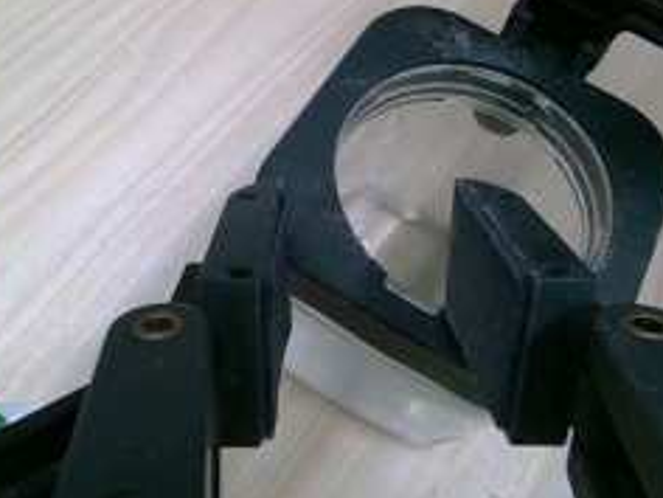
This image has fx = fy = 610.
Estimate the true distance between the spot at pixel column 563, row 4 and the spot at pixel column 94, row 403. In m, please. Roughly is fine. 0.13 meters.
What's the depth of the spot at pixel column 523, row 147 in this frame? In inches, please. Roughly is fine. 6 inches.
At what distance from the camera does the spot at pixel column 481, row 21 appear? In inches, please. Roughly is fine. 10 inches.
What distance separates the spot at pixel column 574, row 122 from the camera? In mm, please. 134 millimeters.
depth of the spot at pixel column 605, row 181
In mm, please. 128 millimeters.
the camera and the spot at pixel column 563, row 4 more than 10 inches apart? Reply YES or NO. NO.
